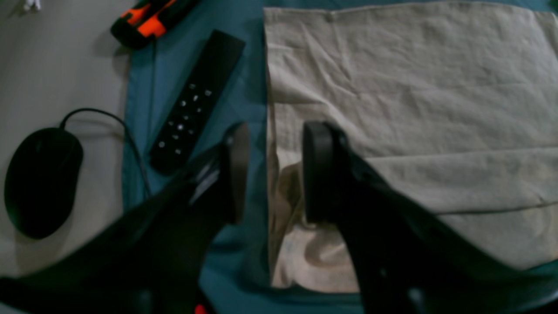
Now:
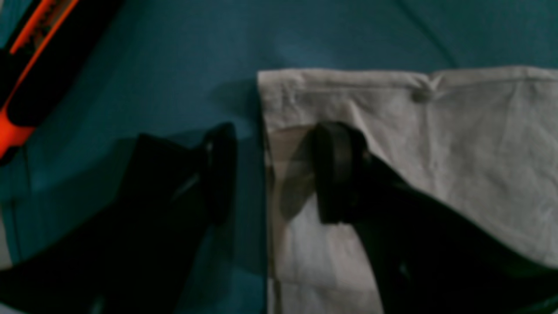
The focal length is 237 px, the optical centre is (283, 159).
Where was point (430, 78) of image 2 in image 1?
[331, 10]
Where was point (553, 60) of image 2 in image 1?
[378, 4]
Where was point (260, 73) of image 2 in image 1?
[263, 8]
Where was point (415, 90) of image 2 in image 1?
[325, 15]
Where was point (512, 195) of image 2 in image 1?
[374, 54]
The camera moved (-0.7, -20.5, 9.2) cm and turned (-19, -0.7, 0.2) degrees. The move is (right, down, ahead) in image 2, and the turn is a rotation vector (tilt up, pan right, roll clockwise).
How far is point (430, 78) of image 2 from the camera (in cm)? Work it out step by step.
In image 1: (331, 10)
Lens distortion: small
Corrected for the turn = (331, 10) rotated by (19, 0.7, -0.2) degrees = (351, -136)
Disparity in y = -136 - 78 = -214 px
Pixels from centre = -136 - 159 = -295 px
Depth = (focal length × move down - pixels from centre × move ahead) / disparity = (237 × (-20.5) - (-295) × 9.2) / (-214) = (-4858.5 - (-2714)) / (-214) = -2144.5 / (-214) = 10.0 cm
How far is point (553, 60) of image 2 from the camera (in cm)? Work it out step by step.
In image 1: (378, 4)
Lens distortion: too large to triangulate
Depth by eye ≈ 9.8 cm
